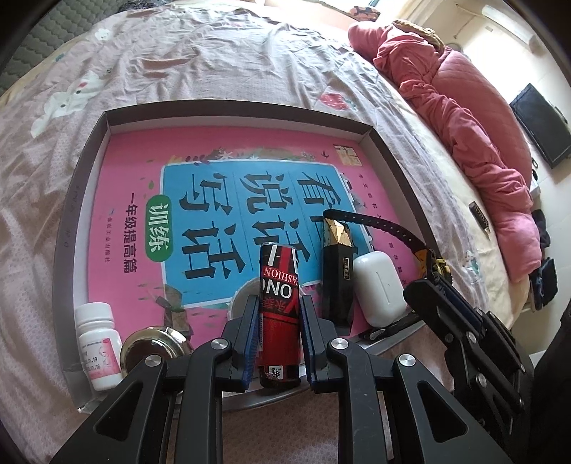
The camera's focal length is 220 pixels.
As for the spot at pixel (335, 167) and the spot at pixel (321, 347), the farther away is the spot at pixel (335, 167).
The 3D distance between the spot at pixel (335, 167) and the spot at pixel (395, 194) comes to 77 mm.
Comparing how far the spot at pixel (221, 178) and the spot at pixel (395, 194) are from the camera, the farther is the spot at pixel (395, 194).
